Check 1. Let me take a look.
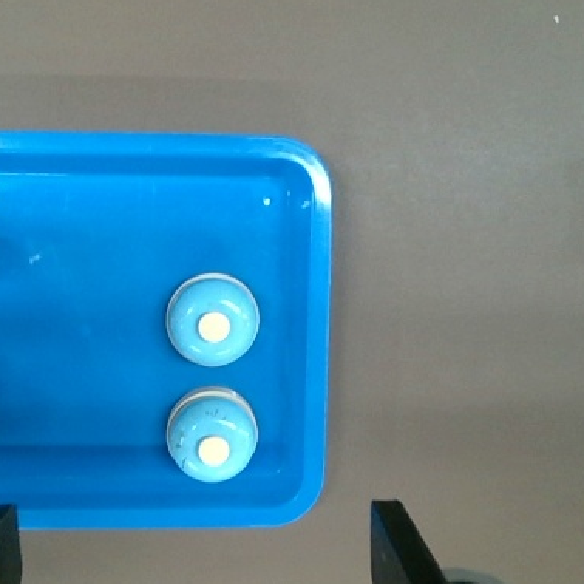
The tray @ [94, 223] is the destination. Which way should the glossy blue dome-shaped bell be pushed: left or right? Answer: Left.
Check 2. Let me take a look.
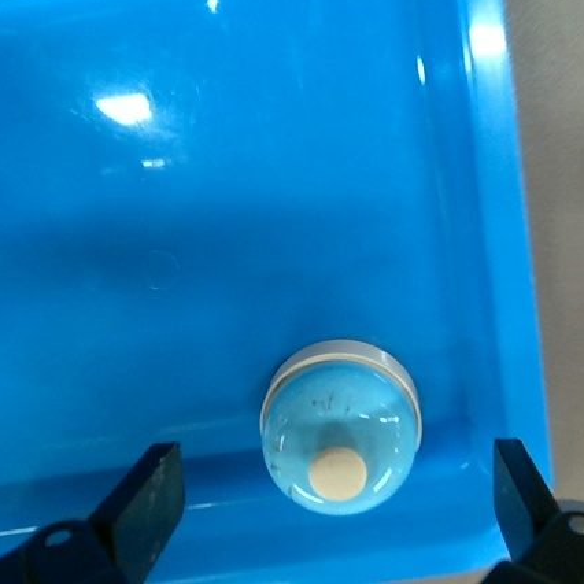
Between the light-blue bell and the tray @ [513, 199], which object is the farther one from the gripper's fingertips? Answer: The tray.
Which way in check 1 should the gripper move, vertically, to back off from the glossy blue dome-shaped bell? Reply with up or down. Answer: Down.
